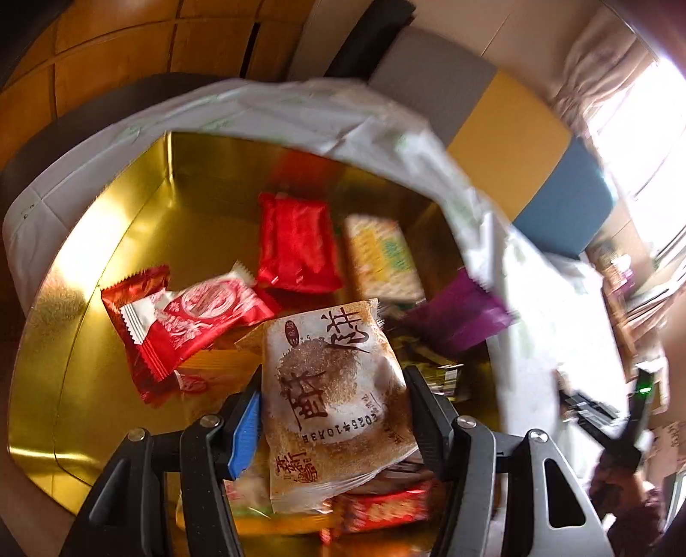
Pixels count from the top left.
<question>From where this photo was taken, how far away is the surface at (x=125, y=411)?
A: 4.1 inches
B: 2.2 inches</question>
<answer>A: 4.1 inches</answer>
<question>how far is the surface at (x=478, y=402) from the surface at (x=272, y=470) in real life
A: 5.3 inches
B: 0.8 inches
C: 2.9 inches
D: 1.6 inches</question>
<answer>A: 5.3 inches</answer>
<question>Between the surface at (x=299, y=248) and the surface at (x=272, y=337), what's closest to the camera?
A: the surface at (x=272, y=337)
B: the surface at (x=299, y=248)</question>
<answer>A: the surface at (x=272, y=337)</answer>
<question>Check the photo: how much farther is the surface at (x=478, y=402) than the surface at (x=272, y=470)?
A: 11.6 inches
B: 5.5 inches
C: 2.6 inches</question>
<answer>C: 2.6 inches</answer>
